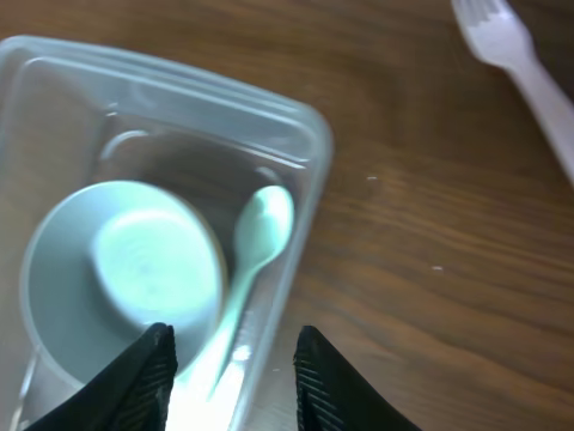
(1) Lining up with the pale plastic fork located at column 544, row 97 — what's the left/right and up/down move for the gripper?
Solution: Right 18.3 cm; up 4.0 cm.
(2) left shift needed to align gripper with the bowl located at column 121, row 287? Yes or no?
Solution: Yes.
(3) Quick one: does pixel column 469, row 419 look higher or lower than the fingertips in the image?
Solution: Lower.
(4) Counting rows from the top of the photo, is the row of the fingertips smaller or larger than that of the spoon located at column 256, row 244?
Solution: Larger.
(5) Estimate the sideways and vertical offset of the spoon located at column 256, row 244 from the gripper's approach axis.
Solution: Right 1.6 cm; down 5.1 cm.
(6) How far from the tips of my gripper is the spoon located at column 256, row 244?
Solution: 15.8 cm.
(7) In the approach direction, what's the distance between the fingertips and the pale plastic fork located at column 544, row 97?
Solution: 16.3 cm.
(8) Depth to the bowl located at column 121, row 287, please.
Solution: 26.1 cm.
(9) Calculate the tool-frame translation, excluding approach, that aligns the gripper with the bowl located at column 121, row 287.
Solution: Left 7.5 cm; down 8.2 cm.
